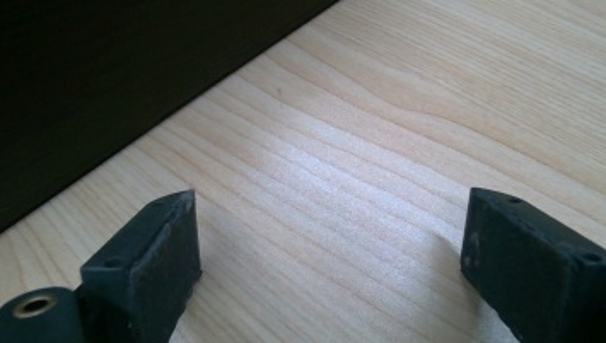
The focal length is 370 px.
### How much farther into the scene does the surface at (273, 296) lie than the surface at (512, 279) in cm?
2.8 centimetres

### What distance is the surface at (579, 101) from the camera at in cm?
13.7 centimetres

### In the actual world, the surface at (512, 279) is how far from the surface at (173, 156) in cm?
10.1 centimetres

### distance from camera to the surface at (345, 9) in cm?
16.2 centimetres

